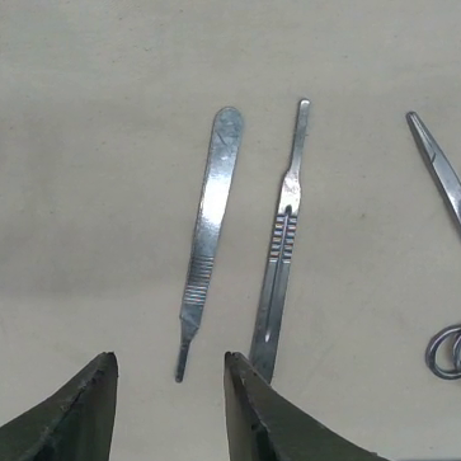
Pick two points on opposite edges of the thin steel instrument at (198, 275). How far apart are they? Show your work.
True size ~ 12.5 cm
Edge pixels: (177, 381), (232, 108)
Size in the image = sqrt((232 - 177)**2 + (381 - 108)**2) = 278 px
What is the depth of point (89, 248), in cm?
21.0
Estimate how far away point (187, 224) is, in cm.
20.7
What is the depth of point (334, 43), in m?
0.181
